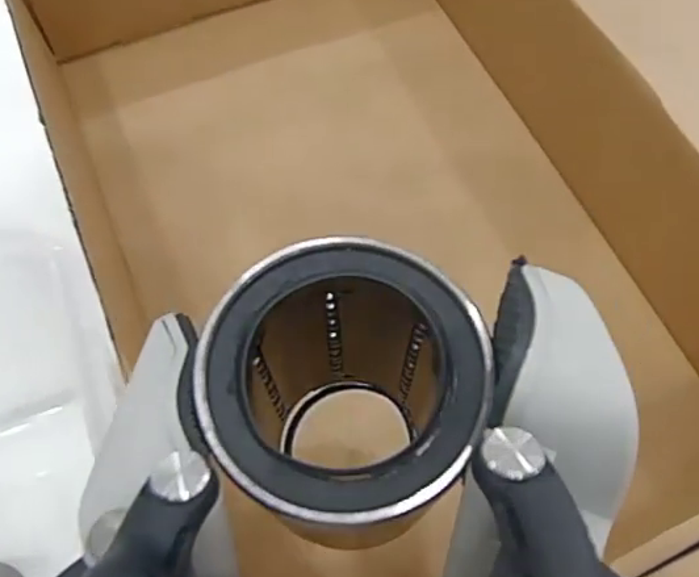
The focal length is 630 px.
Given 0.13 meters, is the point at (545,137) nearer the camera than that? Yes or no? No.
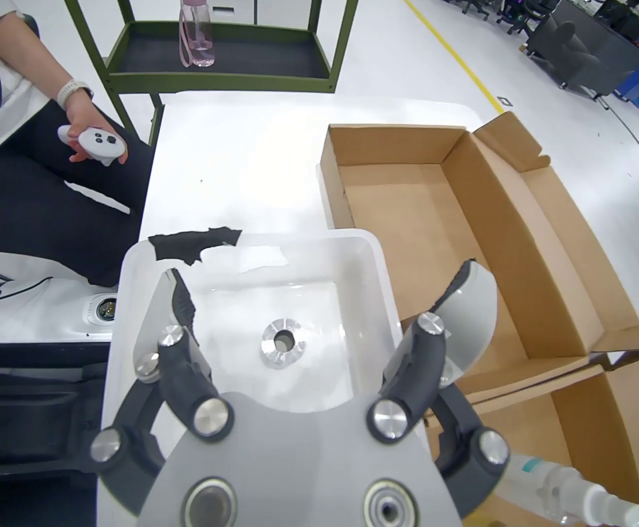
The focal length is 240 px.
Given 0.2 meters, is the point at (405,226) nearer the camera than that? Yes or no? No.
